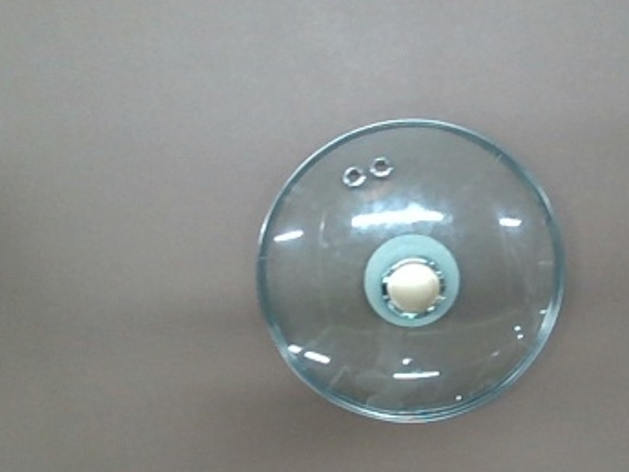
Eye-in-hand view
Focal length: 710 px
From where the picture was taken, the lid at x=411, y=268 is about 53.0 cm away.
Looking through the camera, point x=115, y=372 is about 57.5 cm away.
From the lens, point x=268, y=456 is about 57.5 cm away.
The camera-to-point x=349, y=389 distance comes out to 56.1 cm.
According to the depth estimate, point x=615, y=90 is 52.0 cm from the camera.
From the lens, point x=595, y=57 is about 51.8 cm away.
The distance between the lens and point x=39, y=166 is 56.0 cm.
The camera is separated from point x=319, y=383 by 56.1 cm.
